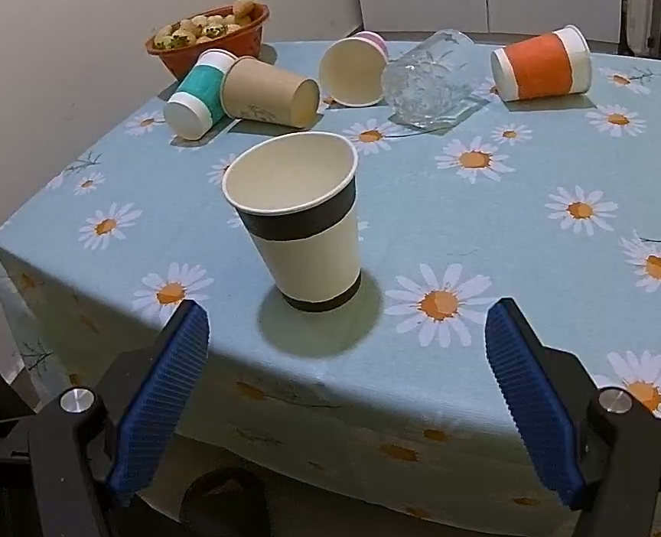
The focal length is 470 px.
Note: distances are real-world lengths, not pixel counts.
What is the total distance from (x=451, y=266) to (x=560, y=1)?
1.512 meters

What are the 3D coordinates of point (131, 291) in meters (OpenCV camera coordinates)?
(-0.149, 0.021, 0.332)

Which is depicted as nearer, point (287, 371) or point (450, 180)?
point (287, 371)

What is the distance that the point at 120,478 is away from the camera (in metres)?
0.069

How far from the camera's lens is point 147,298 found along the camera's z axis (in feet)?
1.060

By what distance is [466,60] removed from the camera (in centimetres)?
39.9

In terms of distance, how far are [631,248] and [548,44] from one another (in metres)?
0.228

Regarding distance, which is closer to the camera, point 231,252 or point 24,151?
point 231,252

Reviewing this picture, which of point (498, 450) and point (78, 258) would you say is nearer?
point (498, 450)

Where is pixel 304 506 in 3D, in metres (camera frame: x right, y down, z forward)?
(-0.037, 0.334, 0.597)

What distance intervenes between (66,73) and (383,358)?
2.558 ft

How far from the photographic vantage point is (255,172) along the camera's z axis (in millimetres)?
265

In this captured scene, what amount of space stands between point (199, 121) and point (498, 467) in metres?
0.413

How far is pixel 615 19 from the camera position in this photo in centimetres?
123.5

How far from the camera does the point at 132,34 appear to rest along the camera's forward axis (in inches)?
31.95

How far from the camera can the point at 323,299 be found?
0.283m

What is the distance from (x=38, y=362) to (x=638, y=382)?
22.76 inches

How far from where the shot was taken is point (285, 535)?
569 millimetres

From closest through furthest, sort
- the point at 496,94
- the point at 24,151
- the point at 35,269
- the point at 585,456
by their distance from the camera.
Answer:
the point at 585,456
the point at 35,269
the point at 496,94
the point at 24,151

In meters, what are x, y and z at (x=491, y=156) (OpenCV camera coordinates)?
(0.135, -0.091, 0.369)

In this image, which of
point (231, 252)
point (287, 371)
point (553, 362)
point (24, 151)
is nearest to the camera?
point (553, 362)

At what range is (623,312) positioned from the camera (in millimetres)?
239

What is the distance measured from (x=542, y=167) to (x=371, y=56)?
20.5cm
